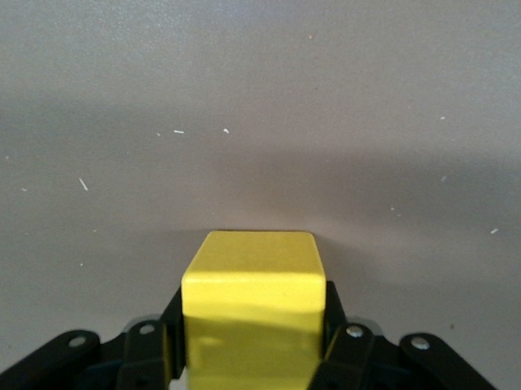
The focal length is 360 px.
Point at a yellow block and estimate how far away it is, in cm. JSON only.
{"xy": [255, 284], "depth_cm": 12.4}
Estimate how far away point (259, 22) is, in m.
0.150
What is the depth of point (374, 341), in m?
0.110
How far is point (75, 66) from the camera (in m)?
0.158
